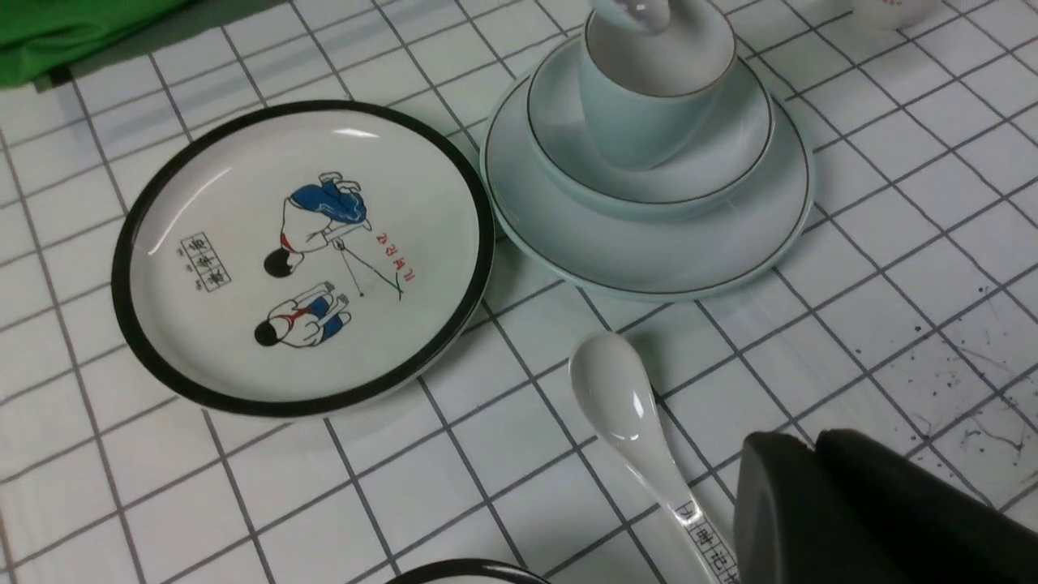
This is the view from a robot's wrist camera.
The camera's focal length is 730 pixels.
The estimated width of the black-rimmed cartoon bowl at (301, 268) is 7.3 in.
